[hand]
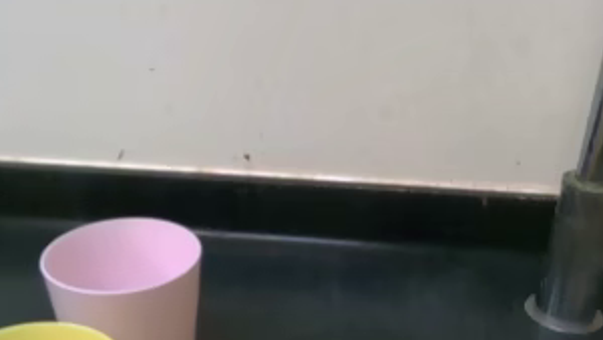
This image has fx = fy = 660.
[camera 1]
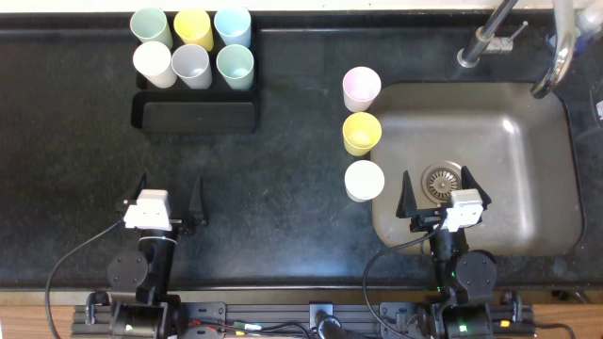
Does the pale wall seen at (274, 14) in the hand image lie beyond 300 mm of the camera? Yep.
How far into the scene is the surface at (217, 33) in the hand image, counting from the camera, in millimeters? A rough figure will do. Roughly 472 mm.
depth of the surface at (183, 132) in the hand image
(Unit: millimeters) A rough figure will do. Roughly 498 mm.
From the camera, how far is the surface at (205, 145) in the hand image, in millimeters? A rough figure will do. Roughly 500 mm.
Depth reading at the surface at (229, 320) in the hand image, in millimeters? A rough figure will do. Roughly 395 mm.
